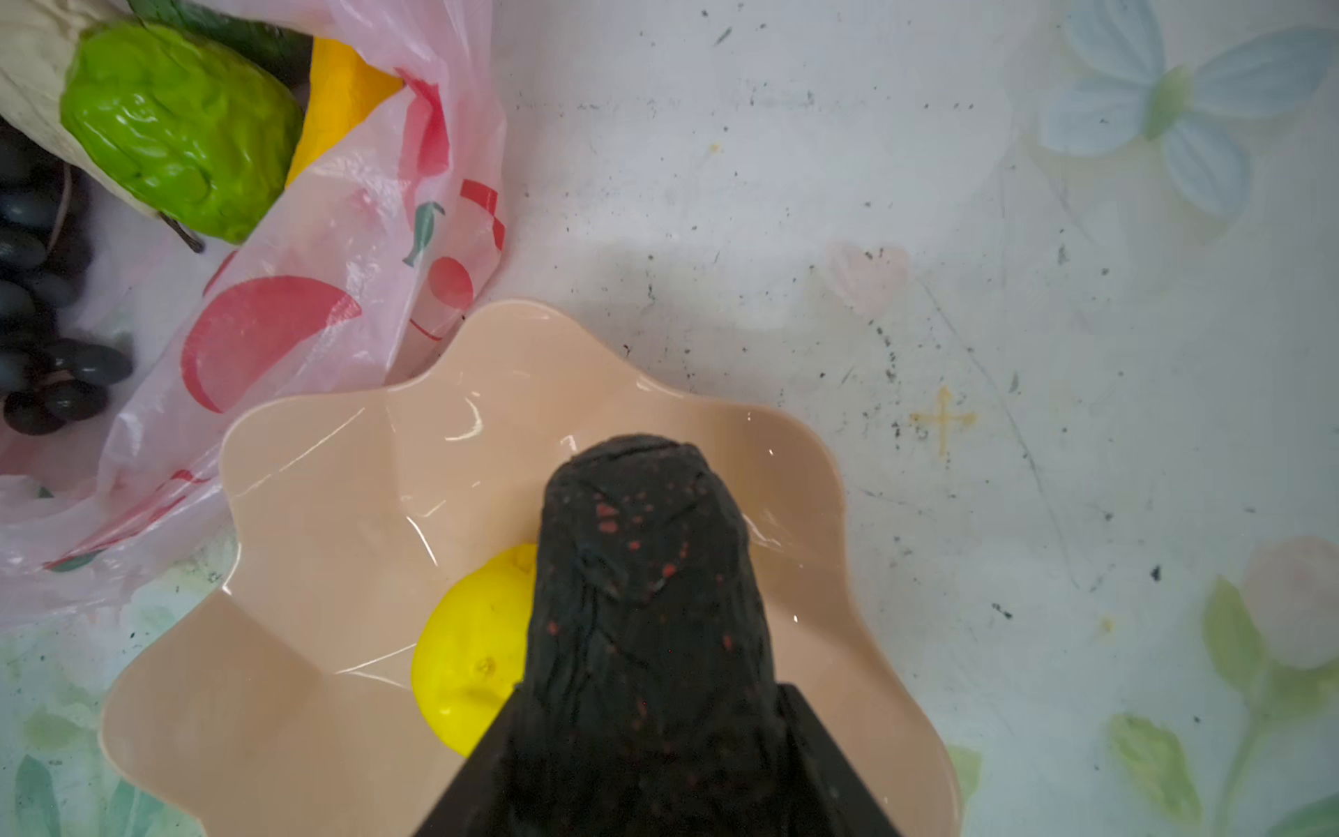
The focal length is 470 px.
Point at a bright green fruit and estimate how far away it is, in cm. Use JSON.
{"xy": [183, 120], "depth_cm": 17.1}
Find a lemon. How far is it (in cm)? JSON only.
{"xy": [467, 672], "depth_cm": 13.8}
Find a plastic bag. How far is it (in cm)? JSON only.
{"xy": [332, 306], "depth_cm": 18.3}
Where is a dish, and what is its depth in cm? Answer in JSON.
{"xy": [262, 722], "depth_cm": 17.1}
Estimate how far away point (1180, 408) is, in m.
0.187
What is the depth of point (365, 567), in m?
0.187
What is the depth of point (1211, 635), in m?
0.181
